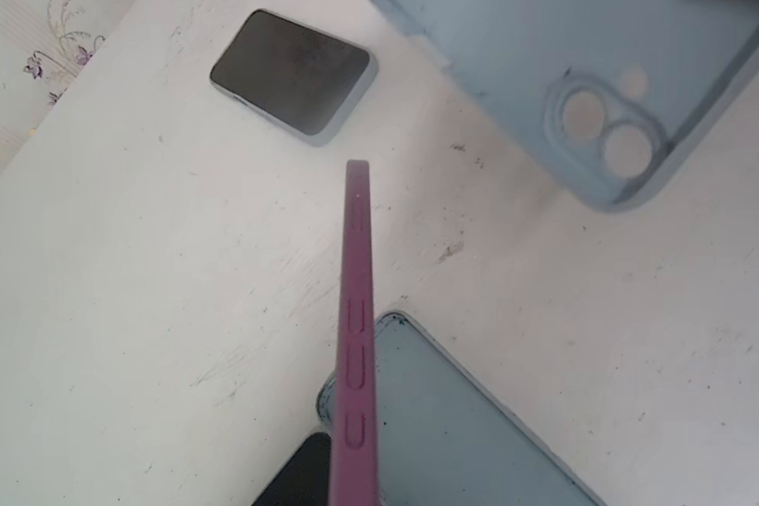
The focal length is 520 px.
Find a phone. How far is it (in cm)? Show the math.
Position in the image: (291, 70)
Opposite edges: (266, 117), (317, 31)
Size in pixels = sqrt((317 - 266)**2 + (117 - 31)**2) = 100 px
True size ~ 7.2 cm
Distance from the camera = focal length * true size / size in pixels = 520 * 7.2 / 100 = 37.4 cm
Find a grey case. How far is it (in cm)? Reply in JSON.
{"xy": [476, 490], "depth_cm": 24.9}
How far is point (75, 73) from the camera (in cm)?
58.8
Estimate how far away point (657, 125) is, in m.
0.142
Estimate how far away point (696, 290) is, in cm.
23.7
